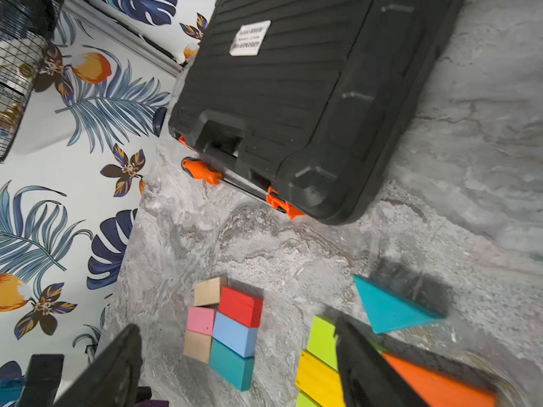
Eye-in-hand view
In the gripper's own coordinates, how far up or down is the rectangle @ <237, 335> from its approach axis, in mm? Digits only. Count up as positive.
-193
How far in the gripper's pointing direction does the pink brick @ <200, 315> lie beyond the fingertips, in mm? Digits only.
192
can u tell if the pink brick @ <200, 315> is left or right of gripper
left
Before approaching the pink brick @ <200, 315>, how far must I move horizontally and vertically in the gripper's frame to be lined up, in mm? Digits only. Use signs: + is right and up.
(-57, -223)
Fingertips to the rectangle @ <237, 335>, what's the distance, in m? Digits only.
0.239
